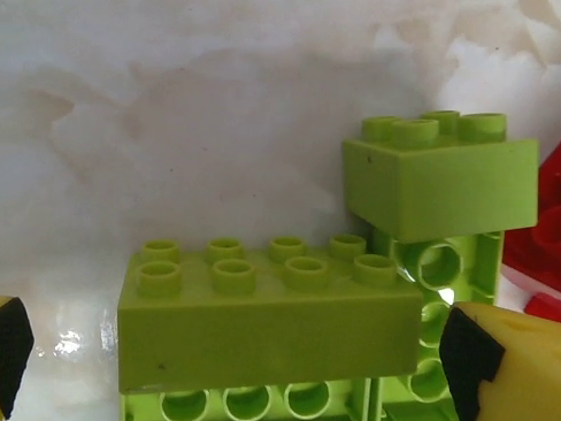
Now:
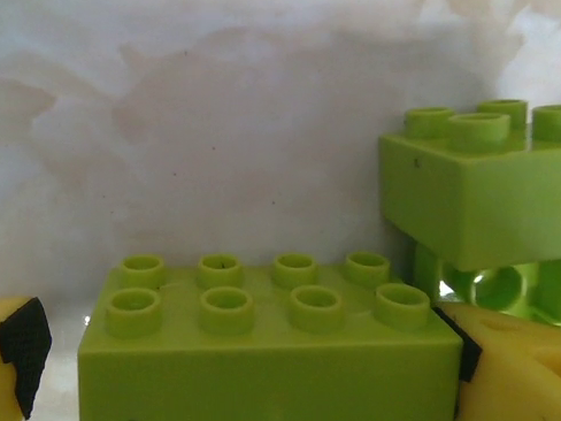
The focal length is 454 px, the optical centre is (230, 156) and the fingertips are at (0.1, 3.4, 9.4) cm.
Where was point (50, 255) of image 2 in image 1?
[64, 240]
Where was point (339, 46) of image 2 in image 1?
[309, 66]
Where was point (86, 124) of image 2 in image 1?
[99, 127]
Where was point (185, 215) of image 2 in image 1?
[181, 206]
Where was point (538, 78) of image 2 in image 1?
[471, 94]
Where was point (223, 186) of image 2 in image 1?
[213, 182]
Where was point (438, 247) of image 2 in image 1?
[388, 228]
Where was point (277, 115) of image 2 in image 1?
[258, 122]
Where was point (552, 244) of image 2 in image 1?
[473, 222]
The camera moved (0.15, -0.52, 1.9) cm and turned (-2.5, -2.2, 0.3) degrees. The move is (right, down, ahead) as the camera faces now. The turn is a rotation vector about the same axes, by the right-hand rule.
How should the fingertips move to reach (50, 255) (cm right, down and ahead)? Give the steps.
Match in image 1: (64, 240)
Lens distortion: small
Without the rotation = (64, 240) rotated by (2.5, 2.2, -0.3) degrees = (85, 220)
Parallax in x = 85 − 50 = 35 px
Pixels from centre = 85 − 230 = -145 px
Depth = (focal length × move right − pixels from centre × move ahead) ÷ parallax = (454 × 0.15 − (-145) × 1.9) ÷ 35 = (68.1 − (-275.5)) ÷ 35 = 343.6 ÷ 35 = 9.8 cm
Right of the camera = (x − centre x) × depth ÷ focal length = (50 − 230) × 9.8 ÷ 454 = -3.9 cm
Down from the camera = (y − centre y) × depth ÷ focal length = (255 − 156) × 9.8 ÷ 454 = 2.1 cm
Offset = (right, down, depth) − fingertips = (-3.9, 2.1, 9.8) − (0.1, 3.4, 9.4) = (-4.0, -1.3, 0.4) cm
Between the fingers? maybe
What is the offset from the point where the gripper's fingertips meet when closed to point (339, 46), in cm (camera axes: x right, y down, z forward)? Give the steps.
Match in image 1: (309, 66)
Lens distortion: small
Without the rotation = (309, 66) rotated by (2.5, 2.2, -0.3) degrees = (327, 44)
Parallax in x = 327 − 339 = -12 px
Pixels from centre = 327 − 230 = 97 px
Depth = (focal length × move right − pixels from centre × move ahead) ÷ parallax = (454 × 0.15 − 97 × 1.9) ÷ (-12) = (68.1 − 184.3) ÷ (-12) = -116.2 ÷ (-12) = 9.7 cm
Right of the camera = (x − centre x) × depth ÷ focal length = (339 − 230) × 9.7 ÷ 454 = 2.3 cm
Down from the camera = (y − centre y) × depth ÷ focal length = (46 − 156) × 9.7 ÷ 454 = -2.4 cm
Offset = (right, down, depth) − fingertips = (2.3, -2.4, 9.7) − (0.1, 3.4, 9.4) = (2.2, -5.8, 0.3) cm
Between the fingers? no
